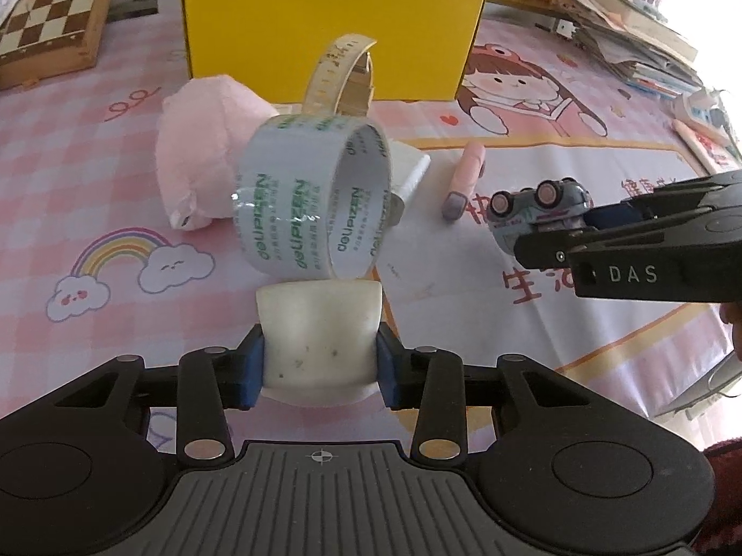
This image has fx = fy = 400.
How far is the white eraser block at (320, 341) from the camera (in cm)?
14.3
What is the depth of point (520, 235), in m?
0.193
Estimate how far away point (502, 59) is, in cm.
44.6
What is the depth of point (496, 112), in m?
0.352
